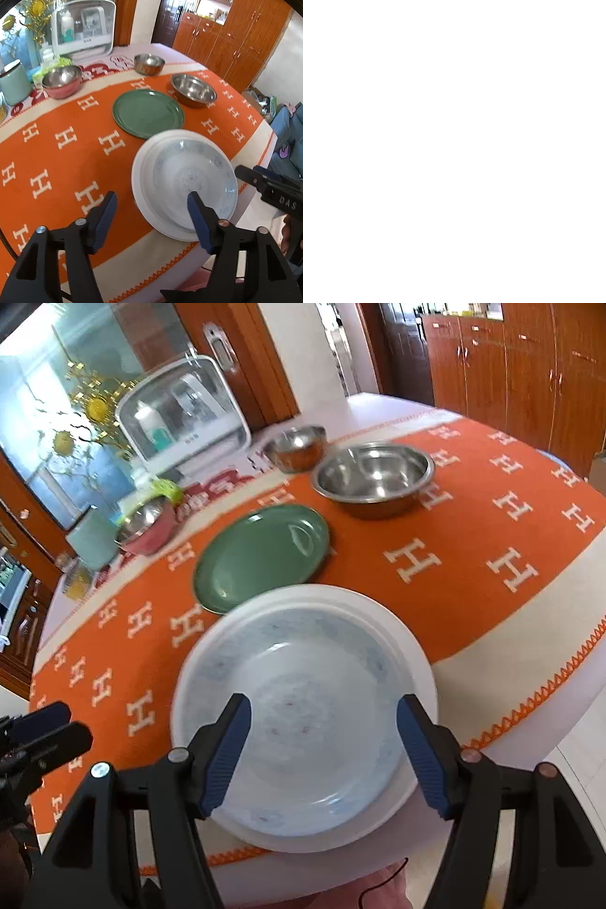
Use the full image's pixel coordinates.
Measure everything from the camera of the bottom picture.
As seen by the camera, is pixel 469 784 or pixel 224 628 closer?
pixel 469 784

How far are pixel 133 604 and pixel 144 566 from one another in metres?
0.089

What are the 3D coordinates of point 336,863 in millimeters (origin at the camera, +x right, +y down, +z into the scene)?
(20, 186, 143)

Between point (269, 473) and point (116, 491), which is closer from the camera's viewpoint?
point (269, 473)

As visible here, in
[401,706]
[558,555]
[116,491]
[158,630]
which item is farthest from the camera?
[116,491]

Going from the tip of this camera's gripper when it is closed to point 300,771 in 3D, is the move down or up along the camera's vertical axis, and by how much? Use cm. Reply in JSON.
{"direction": "down", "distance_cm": 8.0}

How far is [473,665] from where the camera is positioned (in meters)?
0.195

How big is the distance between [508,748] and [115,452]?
0.966 m

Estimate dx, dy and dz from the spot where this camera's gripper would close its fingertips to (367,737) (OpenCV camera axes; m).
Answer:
(0.035, 0.049, 0.058)

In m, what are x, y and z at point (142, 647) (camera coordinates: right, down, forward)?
(-0.214, 0.051, 0.333)

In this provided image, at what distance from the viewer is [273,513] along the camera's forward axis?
0.369 m

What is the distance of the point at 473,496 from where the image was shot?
29.9cm

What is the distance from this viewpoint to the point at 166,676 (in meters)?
0.292

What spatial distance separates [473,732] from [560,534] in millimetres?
263

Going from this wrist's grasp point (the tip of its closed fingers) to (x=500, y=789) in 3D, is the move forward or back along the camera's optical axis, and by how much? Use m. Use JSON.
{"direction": "back", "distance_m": 0.076}

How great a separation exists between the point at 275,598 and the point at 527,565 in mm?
262

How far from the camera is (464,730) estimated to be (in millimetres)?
170

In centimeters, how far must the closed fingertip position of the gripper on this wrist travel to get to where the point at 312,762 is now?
9.7

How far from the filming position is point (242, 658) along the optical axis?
0.251 meters

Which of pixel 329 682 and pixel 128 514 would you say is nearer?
pixel 329 682

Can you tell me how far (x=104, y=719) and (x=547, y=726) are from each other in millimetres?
480

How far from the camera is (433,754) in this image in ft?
0.231

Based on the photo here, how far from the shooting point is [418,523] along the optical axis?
300 mm

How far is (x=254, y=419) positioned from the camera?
0.674 metres

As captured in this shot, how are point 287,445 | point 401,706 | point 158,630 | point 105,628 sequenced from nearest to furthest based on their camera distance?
point 401,706, point 158,630, point 105,628, point 287,445

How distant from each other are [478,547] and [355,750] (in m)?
0.234

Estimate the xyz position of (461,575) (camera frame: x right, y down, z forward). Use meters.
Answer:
(0.152, -0.032, 0.244)
